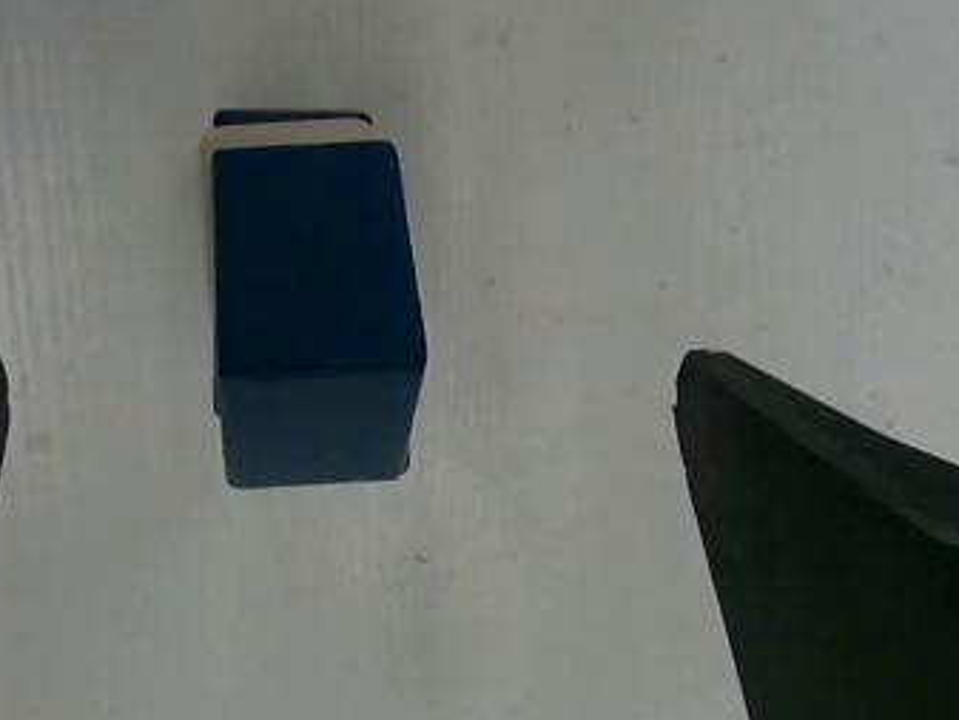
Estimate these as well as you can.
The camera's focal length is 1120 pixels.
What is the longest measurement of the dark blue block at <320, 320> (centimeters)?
It's 5.8 cm long.

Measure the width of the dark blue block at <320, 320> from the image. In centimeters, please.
Maybe 3.2 cm.

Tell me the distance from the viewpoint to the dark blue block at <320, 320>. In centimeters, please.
17.5 cm from the camera.

